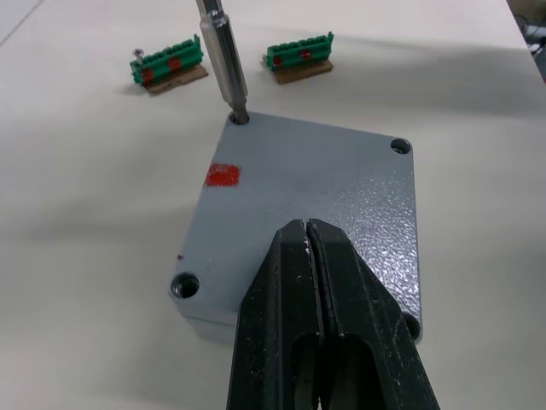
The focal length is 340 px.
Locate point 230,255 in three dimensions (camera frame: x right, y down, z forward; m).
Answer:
(-0.011, 0.014, 0.090)

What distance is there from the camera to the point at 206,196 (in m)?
0.101

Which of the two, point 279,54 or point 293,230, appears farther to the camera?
point 279,54

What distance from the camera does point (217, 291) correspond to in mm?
83

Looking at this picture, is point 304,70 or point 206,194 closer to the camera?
point 206,194

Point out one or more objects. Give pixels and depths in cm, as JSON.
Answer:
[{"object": "lid", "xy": [315, 206], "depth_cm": 10.3}]

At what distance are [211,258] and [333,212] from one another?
3.9 centimetres

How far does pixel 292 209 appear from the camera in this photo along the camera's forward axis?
10.0 centimetres

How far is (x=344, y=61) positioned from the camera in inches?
8.96

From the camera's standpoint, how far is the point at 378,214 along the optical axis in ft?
0.342

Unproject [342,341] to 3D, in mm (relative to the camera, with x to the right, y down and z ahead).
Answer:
(12, 23, 56)

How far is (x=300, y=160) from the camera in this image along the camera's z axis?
111 millimetres

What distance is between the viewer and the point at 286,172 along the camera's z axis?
0.107m

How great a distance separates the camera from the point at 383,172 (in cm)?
11.3

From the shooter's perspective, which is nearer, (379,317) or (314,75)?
(379,317)

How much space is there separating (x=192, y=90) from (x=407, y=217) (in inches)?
6.01

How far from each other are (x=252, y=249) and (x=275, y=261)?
13mm

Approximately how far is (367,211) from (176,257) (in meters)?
0.079
